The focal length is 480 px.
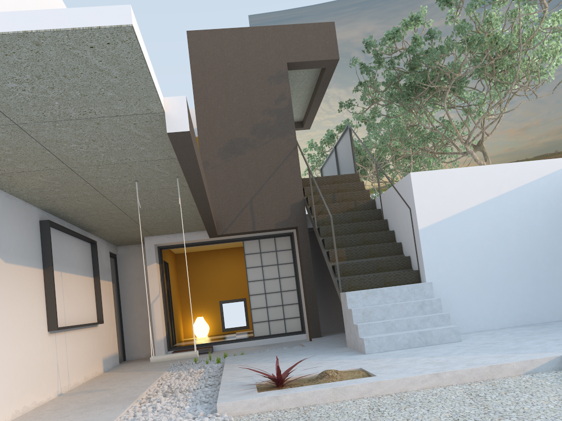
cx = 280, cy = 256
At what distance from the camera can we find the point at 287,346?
8203mm

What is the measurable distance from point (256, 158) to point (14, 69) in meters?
6.17

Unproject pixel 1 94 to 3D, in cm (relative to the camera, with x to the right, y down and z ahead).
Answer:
(-164, -95, 283)

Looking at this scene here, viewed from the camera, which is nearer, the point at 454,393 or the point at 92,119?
the point at 92,119

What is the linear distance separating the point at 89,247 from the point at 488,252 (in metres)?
5.82

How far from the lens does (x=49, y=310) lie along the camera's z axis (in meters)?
5.52

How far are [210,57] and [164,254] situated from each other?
388 centimetres

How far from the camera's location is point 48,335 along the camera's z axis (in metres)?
5.50

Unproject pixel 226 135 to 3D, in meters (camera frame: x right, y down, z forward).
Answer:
(-0.96, -2.15, 8.62)

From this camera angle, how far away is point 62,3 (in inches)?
296

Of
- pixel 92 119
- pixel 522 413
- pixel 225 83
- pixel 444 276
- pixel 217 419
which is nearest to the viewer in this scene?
pixel 522 413

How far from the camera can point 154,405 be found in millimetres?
4408

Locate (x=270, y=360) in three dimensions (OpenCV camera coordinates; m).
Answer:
(-0.13, 1.30, 6.06)

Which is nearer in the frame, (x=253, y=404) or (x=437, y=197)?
(x=253, y=404)

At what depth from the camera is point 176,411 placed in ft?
13.2

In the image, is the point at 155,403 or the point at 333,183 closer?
the point at 155,403

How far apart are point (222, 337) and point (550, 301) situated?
6405 millimetres

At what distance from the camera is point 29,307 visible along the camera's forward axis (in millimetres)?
5086

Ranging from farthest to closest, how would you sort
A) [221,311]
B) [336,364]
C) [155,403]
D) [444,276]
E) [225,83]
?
[221,311] → [225,83] → [444,276] → [336,364] → [155,403]

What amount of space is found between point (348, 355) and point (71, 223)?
418 centimetres

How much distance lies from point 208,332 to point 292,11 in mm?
16654

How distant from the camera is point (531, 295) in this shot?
21.7 feet

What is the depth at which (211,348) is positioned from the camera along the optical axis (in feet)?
28.0
